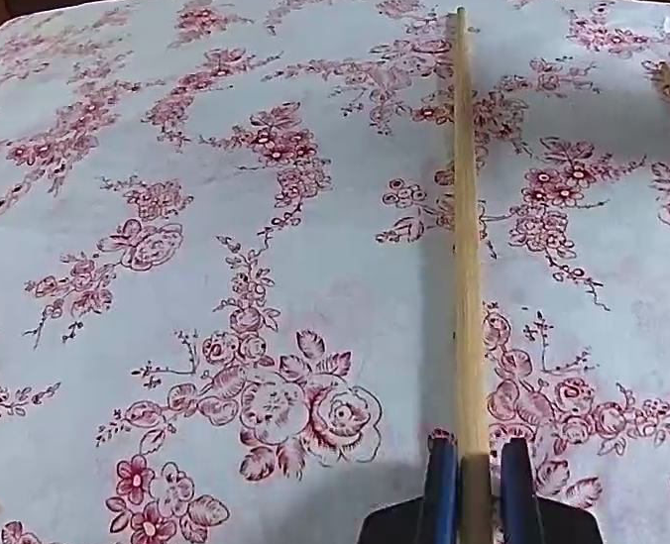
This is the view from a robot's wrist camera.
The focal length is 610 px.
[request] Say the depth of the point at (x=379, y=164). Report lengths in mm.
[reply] 196
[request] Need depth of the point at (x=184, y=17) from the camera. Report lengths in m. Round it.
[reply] 0.29
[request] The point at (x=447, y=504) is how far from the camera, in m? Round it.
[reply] 0.10
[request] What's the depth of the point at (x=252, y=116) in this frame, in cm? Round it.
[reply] 22
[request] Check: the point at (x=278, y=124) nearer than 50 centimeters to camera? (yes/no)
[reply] yes
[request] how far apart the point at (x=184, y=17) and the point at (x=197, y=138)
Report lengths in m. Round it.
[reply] 0.11
